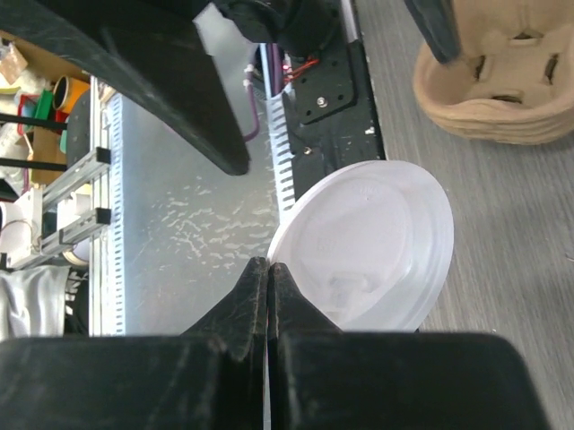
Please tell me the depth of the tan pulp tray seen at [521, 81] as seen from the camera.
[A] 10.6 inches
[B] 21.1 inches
[A] 10.6 inches
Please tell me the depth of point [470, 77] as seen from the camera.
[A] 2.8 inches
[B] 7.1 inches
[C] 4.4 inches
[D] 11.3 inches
[D] 11.3 inches
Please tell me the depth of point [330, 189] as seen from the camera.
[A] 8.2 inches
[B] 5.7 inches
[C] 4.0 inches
[B] 5.7 inches
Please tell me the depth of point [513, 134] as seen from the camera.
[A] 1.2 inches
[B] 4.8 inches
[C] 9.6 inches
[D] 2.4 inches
[C] 9.6 inches
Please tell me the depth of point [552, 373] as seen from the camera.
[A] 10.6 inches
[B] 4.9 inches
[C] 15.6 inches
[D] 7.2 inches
[A] 10.6 inches
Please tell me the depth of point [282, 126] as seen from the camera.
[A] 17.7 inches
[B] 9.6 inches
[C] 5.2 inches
[A] 17.7 inches
